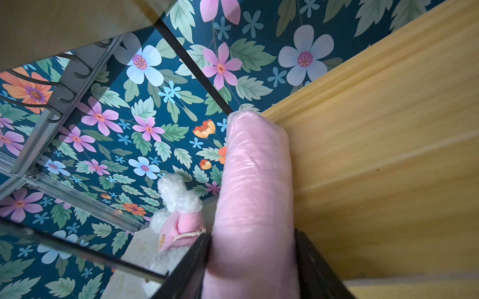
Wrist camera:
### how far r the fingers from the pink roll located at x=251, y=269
About 2 cm.

